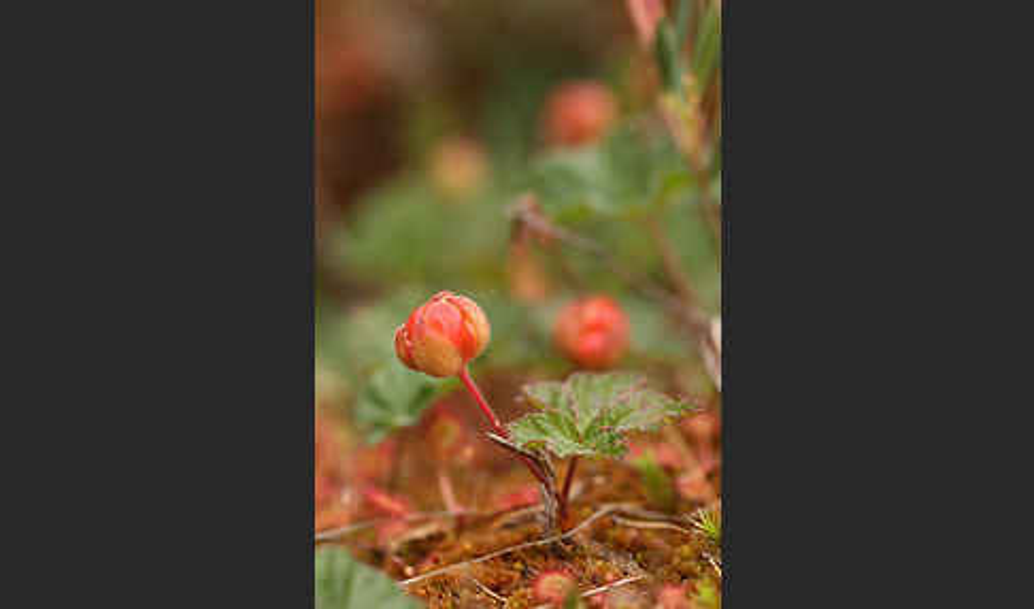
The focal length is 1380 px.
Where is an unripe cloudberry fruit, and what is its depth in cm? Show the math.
Pixel: (443, 335)
Endpoints: (398, 358), (484, 314)
Size in pixels = sqrt((484 - 398)^2 + (358 - 314)^2) = 97 px
Physical size: about 1.9 cm
Distance = focal length * physical size / size in pixels = 1380 * 1.9 / 97 = 27.0 cm
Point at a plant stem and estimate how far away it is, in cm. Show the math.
Pixel: (496, 422)
Endpoints: (460, 371), (554, 492)
Size in pixels = sqrt((554 - 460)^2 + (492 - 371)^2) = 153 px
Physical size: about 3.1 cm
Distance = focal length * physical size / size in pixels = 1380 * 3.1 / 153 = 28.0 cm
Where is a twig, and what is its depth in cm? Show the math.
Pixel: (518, 546)
Endpoints: (398, 584), (628, 505)
Size in pixels = sqrt((628 - 398)^2 + (584 - 505)^2) = 243 px
Physical size: about 5.0 cm
Distance = focal length * physical size / size in pixels = 1380 * 5.0 / 243 = 28.4 cm
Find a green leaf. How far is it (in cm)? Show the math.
Pixel: (592, 414)
Endpoints: (509, 426), (688, 403)
Size in pixels = sqrt((688 - 509)^2 + (426 - 403)^2) = 180 px
Physical size: about 3.5 cm
Distance = focal length * physical size / size in pixels = 1380 * 3.5 / 180 = 26.8 cm
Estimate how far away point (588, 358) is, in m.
0.341
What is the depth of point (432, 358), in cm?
27.0
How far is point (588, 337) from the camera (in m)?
0.339
